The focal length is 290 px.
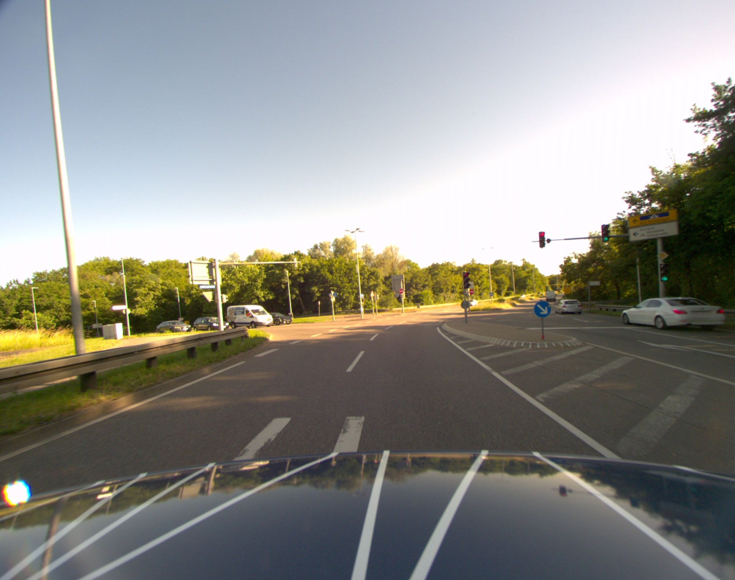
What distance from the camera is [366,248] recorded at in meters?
75.1

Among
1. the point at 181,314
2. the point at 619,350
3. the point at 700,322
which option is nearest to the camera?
the point at 619,350

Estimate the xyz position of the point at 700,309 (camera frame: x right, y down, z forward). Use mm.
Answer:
(13052, 762, 10508)

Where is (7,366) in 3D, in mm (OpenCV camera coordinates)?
(-11775, 2552, 10288)

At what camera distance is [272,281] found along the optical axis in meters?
56.8

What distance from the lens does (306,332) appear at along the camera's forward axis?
19237 mm

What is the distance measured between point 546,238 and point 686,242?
1022cm

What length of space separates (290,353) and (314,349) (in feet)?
3.64

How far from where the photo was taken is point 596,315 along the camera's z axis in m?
23.6

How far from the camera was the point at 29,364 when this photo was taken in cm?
1038

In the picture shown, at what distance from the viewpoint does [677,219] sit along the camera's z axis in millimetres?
16404

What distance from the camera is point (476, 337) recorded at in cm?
1178

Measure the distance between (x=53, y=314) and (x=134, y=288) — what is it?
29262 mm

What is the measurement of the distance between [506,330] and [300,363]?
10.9 m

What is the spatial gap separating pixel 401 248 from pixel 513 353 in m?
72.5

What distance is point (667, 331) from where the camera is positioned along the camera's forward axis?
12352 mm

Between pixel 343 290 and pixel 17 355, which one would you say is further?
pixel 343 290

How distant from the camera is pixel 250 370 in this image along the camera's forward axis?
7909 millimetres

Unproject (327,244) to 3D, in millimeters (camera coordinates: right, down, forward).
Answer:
(-9857, -11399, 74904)

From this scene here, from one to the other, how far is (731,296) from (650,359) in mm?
17683

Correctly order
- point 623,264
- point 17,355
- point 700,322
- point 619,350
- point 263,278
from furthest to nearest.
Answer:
1. point 263,278
2. point 623,264
3. point 17,355
4. point 700,322
5. point 619,350

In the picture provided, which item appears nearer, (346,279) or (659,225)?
(659,225)
